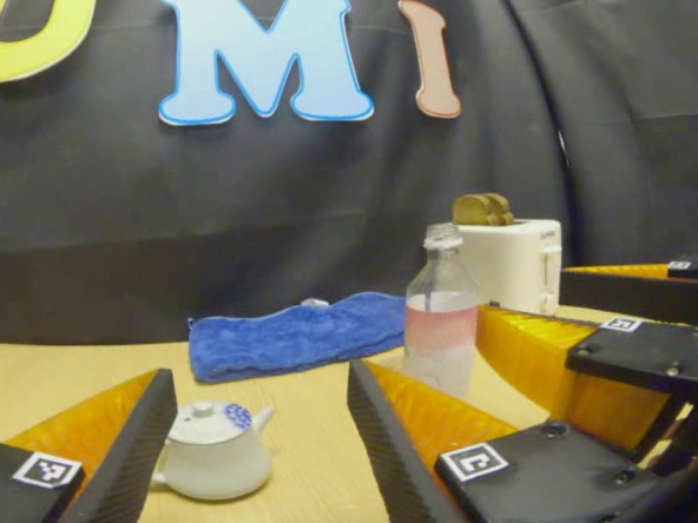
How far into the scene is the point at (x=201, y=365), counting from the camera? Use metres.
0.42 m.
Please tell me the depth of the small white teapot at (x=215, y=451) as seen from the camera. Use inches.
8 in.
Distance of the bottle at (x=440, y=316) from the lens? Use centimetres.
29 cm.
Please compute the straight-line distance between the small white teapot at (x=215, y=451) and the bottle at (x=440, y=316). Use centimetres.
20 cm.
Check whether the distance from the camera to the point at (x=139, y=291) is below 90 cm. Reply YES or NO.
YES.
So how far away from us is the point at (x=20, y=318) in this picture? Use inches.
16 in.
